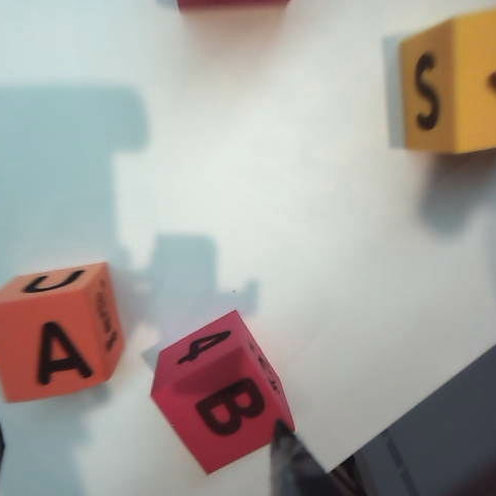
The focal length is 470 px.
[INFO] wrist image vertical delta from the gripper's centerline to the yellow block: Up by 5.5 centimetres
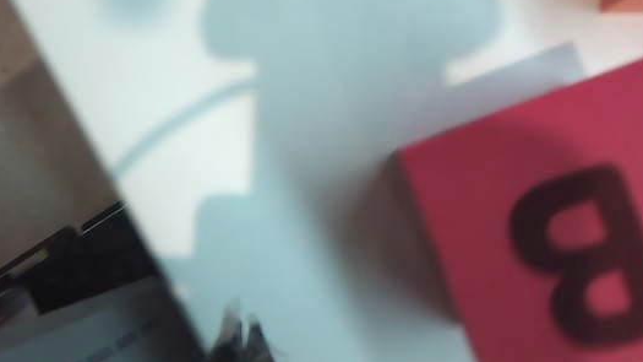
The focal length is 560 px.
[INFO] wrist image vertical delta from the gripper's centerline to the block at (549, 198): Up by 1.9 centimetres
